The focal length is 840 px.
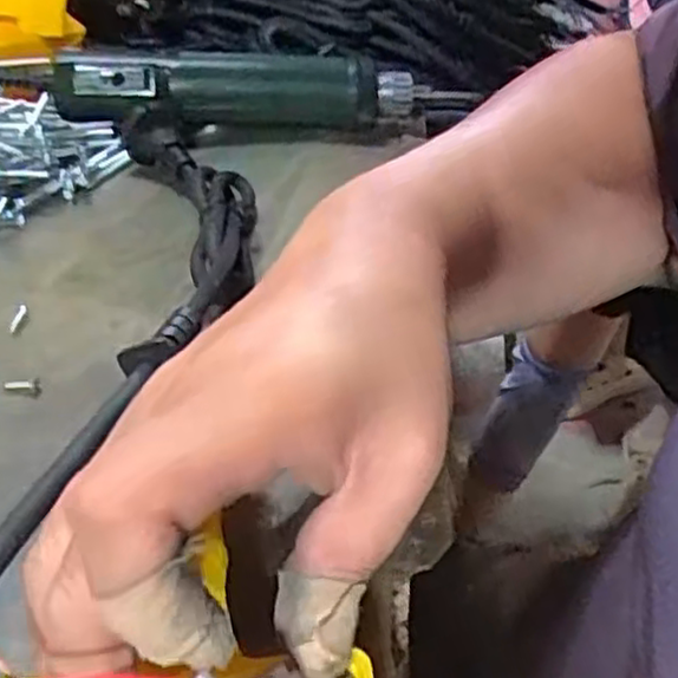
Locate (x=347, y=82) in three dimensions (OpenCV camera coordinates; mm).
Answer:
(6, -160, 527)

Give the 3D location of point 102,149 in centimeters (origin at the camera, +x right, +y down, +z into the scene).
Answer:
(-13.8, -11.1, 49.7)

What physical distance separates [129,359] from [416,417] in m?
0.099

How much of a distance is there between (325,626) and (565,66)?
26.1 centimetres

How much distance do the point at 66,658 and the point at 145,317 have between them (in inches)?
8.63

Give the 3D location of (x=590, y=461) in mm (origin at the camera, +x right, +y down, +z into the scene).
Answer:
(470, 229, 1565)

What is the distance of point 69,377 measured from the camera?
0.334 metres

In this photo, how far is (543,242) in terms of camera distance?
288 mm

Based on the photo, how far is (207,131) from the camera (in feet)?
1.763

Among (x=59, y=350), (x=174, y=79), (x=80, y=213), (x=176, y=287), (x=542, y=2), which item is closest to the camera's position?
(x=59, y=350)

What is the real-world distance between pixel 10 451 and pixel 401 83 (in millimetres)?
342

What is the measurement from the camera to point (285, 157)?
516 millimetres

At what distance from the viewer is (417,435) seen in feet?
0.649

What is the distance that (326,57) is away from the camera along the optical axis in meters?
0.550

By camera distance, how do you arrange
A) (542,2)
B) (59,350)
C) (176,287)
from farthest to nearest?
(542,2) > (176,287) > (59,350)

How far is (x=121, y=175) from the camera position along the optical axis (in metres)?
0.484

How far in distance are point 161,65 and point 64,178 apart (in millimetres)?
101

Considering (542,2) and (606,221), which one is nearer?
(606,221)

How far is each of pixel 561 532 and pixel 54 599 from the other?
1374 millimetres

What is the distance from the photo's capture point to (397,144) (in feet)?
1.779

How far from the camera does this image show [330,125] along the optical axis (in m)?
0.527

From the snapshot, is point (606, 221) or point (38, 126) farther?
point (38, 126)

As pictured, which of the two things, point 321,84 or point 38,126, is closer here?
point 38,126
